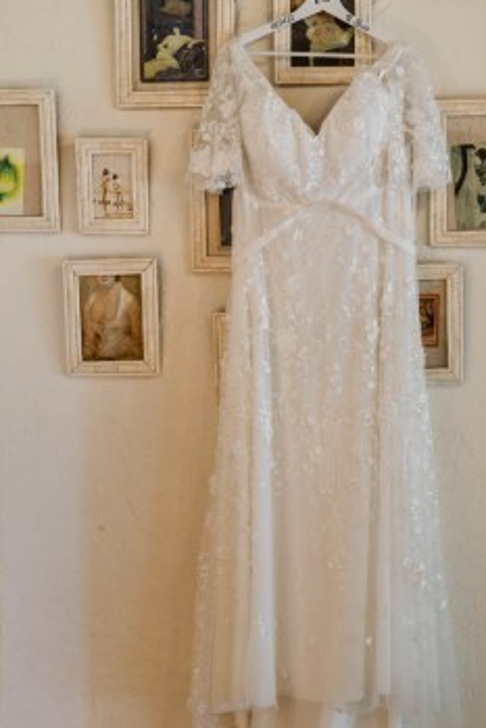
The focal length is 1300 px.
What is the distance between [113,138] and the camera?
9.68 feet

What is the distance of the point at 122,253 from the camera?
2989 millimetres

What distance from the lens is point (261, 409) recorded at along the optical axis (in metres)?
2.82

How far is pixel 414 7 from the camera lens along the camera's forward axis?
115 inches

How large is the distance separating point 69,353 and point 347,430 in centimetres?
67

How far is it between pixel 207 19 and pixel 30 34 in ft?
1.33

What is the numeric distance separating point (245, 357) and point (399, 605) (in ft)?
2.07

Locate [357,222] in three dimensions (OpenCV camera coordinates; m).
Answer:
(0.25, -0.31, 2.82)

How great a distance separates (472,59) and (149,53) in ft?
2.36

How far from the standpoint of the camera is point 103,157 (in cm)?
296

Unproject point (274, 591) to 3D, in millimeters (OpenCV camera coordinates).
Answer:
(69, 499, 2837)

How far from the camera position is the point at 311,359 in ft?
9.29

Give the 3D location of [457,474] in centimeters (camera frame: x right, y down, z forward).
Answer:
(49, 25, 296)

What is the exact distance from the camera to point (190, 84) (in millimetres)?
2946

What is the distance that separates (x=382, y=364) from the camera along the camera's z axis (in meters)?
2.81

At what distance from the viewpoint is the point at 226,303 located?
2980mm

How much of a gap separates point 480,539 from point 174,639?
2.46 ft

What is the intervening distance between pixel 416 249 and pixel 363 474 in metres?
0.52
